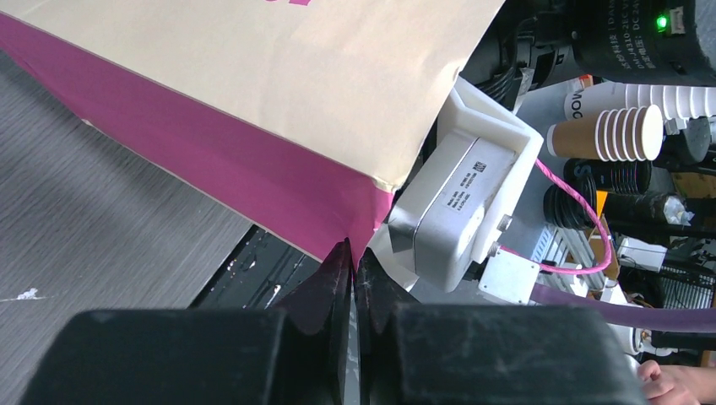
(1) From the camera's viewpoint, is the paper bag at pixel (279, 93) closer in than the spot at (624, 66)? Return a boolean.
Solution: True
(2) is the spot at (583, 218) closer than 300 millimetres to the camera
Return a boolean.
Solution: False
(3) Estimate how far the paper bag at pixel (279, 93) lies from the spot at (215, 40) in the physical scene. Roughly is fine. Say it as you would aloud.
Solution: Thirty-six millimetres
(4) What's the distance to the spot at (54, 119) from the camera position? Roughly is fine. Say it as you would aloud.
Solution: Two hundred sixty-three millimetres
